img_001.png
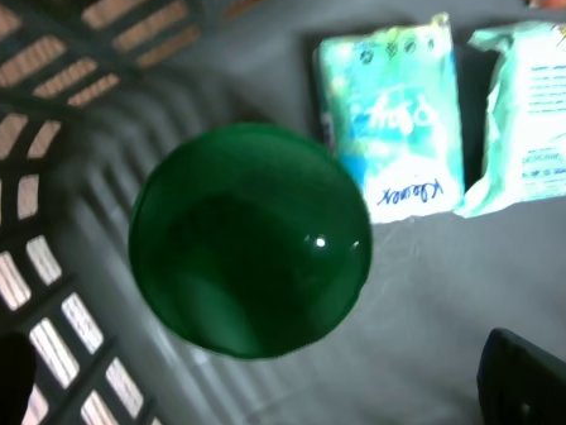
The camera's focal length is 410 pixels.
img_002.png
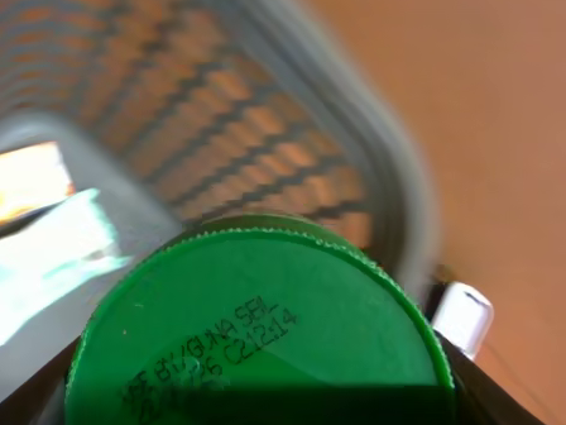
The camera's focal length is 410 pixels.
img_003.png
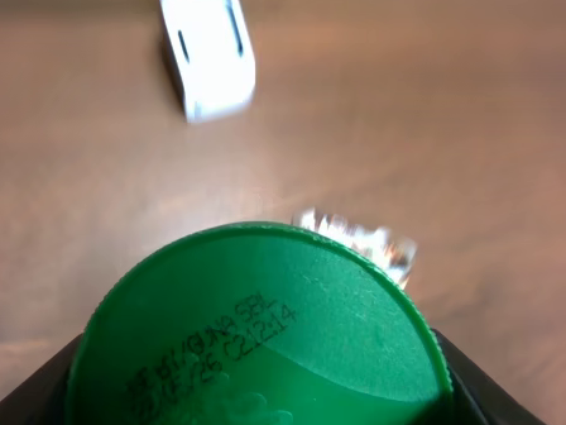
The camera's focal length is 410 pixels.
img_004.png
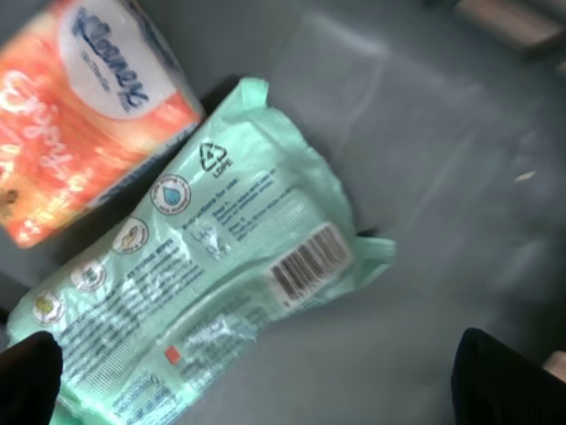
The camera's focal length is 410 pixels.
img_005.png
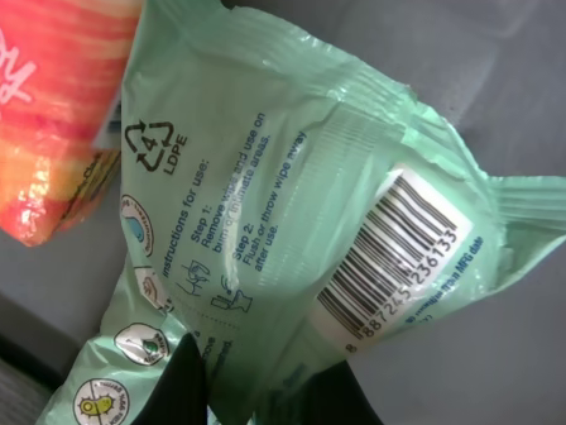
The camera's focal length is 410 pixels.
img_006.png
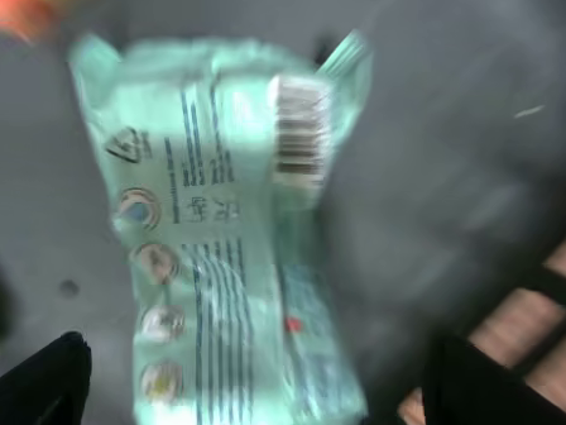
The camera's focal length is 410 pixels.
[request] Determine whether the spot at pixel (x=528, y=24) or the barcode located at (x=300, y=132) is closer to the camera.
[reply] barcode located at (x=300, y=132)
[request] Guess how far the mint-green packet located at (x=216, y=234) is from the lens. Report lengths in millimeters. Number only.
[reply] 117
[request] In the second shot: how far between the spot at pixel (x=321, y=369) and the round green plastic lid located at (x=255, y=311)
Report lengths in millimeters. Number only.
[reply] 14
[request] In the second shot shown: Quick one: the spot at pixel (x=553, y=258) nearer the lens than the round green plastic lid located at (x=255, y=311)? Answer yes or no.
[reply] no
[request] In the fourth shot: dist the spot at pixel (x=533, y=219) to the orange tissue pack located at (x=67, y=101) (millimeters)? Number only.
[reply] 164
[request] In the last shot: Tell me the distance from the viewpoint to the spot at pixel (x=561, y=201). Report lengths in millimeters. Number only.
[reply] 153
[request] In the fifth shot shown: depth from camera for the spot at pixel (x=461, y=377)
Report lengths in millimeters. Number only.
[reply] 112
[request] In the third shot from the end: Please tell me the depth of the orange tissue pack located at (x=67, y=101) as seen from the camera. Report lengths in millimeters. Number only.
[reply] 115
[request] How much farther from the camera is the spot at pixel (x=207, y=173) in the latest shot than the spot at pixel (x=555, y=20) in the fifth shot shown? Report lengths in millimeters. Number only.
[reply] 23
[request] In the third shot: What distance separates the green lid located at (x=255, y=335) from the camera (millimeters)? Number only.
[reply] 68
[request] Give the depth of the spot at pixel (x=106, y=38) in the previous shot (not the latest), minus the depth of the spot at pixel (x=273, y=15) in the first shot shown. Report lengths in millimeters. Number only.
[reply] -105
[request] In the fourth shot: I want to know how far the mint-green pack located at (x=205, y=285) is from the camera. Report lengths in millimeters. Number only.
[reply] 134
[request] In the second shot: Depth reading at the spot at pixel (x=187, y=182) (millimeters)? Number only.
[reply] 377
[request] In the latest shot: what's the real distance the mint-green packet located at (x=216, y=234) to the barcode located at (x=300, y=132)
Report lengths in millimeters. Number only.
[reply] 37
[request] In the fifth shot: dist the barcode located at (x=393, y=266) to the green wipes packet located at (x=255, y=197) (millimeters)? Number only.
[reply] 25
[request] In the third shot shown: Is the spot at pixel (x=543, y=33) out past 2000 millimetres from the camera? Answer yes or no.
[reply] no
